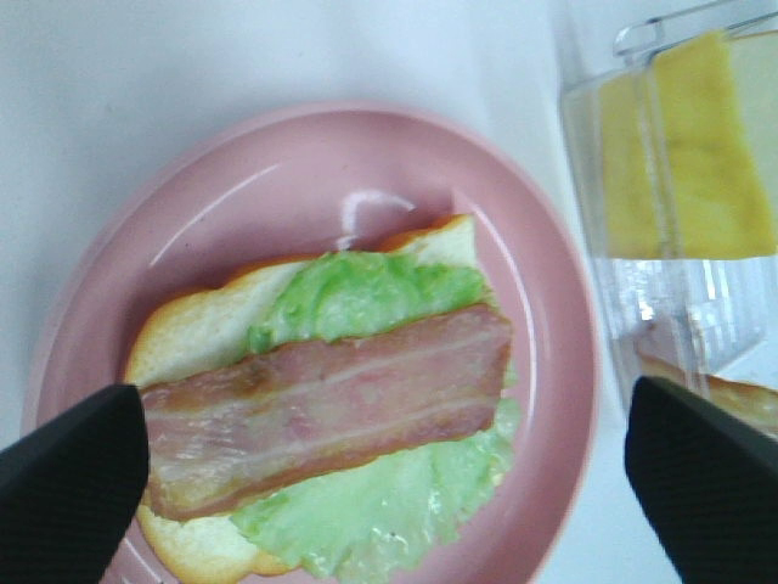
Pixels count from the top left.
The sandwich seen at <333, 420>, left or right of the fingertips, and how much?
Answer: left by 1.7 cm
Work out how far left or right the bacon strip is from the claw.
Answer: left by 2.4 cm
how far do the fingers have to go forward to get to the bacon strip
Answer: around 6.5 cm
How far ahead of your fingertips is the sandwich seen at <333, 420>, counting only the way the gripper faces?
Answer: around 6.7 cm
